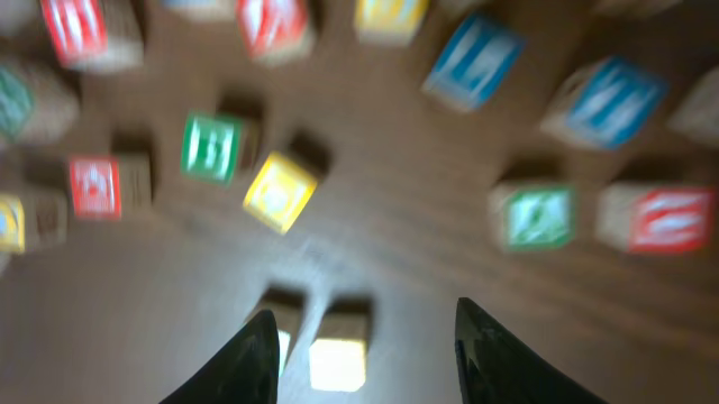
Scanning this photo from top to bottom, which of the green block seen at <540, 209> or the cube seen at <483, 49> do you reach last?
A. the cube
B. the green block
B

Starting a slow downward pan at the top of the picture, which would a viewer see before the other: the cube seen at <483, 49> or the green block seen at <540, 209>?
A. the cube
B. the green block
A

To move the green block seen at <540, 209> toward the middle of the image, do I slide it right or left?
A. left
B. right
A

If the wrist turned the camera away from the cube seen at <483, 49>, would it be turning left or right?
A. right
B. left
B

